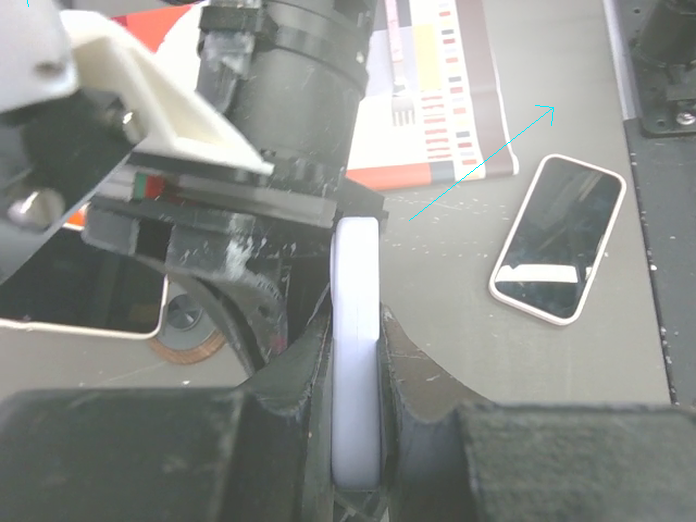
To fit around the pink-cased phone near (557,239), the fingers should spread 77 mm.
